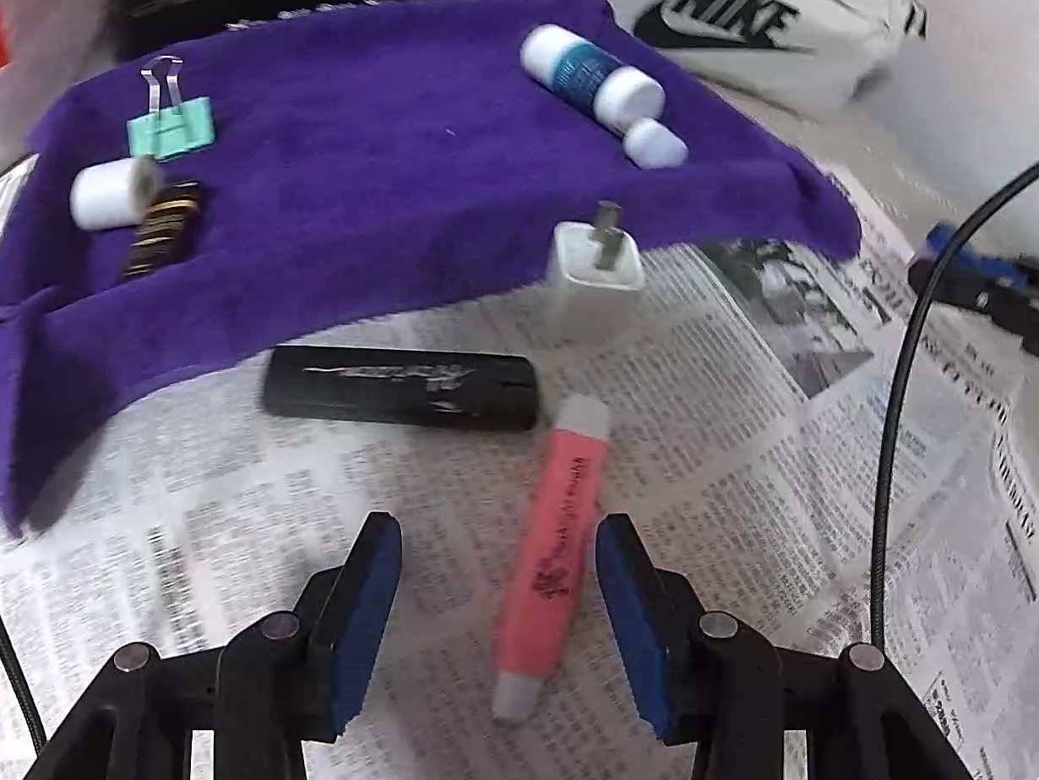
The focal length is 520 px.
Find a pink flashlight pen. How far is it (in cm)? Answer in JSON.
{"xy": [541, 595], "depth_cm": 11.4}
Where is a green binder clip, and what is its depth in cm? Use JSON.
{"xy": [176, 129], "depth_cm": 18.7}
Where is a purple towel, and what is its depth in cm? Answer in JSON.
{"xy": [387, 164], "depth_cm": 20.0}
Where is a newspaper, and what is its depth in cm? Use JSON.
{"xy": [190, 522], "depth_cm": 12.1}
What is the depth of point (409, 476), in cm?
13.8
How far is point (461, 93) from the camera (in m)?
0.240
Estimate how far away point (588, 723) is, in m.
0.107
